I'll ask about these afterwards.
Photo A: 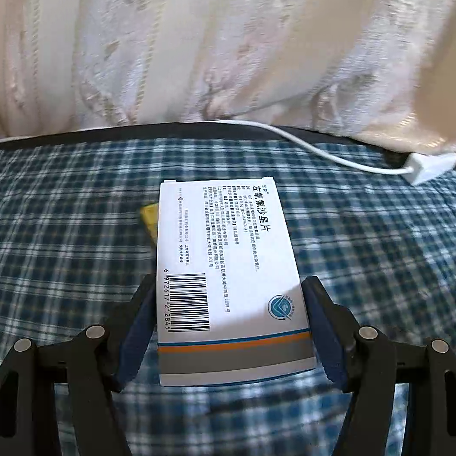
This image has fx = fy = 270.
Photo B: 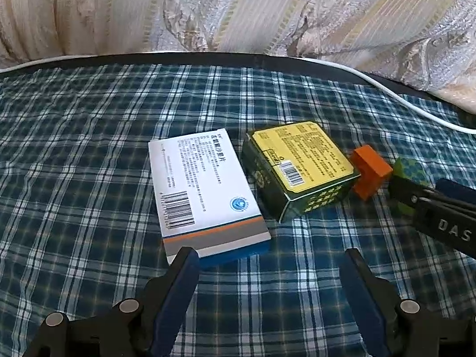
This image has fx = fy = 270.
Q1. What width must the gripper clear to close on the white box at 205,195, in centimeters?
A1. 6.3 centimeters

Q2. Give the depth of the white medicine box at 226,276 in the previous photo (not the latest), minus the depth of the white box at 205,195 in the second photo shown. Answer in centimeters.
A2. -6.1 centimeters

